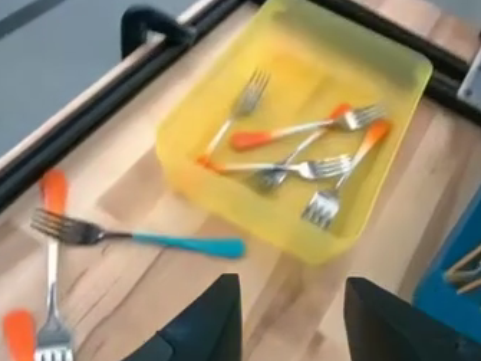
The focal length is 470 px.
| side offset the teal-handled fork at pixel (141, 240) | 11 cm to the left |
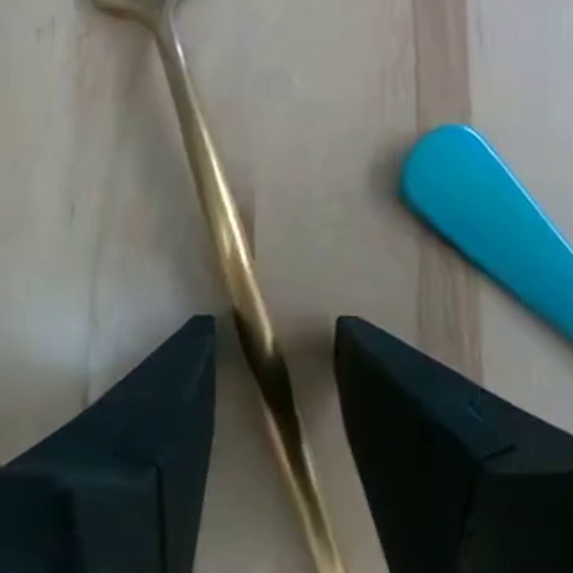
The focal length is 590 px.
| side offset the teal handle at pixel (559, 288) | 5 cm to the right |
